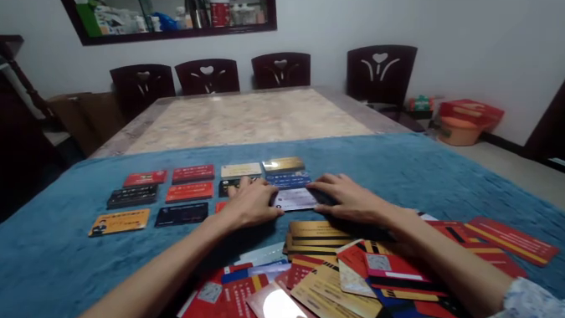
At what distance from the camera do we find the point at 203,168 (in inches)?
22.27

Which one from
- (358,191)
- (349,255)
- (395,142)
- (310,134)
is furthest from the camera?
(310,134)

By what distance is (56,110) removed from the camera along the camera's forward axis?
1.821m

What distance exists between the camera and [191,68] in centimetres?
168.7

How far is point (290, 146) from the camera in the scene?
0.693 m

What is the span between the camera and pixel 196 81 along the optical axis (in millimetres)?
1726

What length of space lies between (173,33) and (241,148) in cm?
162.9

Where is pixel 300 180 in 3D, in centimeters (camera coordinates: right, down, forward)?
(3.4, 5.6, 52.9)

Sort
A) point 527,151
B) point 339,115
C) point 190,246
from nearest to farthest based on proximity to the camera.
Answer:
point 190,246, point 339,115, point 527,151

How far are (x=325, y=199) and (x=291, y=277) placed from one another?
182 millimetres

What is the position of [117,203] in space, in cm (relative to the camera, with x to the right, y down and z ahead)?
(-30.9, 11.2, 47.1)

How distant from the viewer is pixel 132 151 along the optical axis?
72.5 cm

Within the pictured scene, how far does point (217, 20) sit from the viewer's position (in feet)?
5.145

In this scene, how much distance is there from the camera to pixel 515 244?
39.8 centimetres

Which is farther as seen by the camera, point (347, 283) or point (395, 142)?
point (395, 142)

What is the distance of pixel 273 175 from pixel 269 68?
1.525 m

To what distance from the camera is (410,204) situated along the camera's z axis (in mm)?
476

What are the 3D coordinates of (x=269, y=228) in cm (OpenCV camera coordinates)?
(-2.2, 14.2, 42.4)

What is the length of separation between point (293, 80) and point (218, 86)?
53.3 centimetres

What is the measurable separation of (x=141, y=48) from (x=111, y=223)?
1844mm

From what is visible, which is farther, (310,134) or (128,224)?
(310,134)

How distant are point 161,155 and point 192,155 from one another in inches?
3.49

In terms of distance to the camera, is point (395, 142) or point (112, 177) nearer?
point (112, 177)
